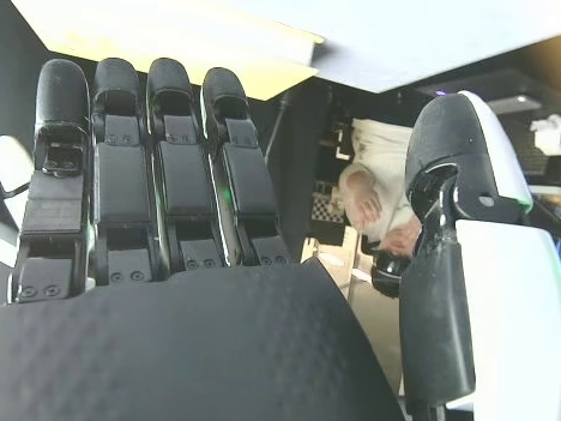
Can you tell me which is farther away, the point at 387,156 or the point at 548,90?
the point at 387,156
Can you tell me which is farther away, the point at 378,32 or the point at 462,11?
the point at 378,32
Can you tell me which is farther away, the point at 483,0 or the point at 53,37?
the point at 53,37
Quick check: how far is the point at 378,32 from the point at 351,186?
0.980 m
How far off is the point at 351,186 from whoever took this picture?
1.298 m
Straight-line distance, the point at 483,0 to the point at 53,37?
0.457 m
Estimate the real-world distance between the point at 548,90 and the point at 387,156.
0.578 m
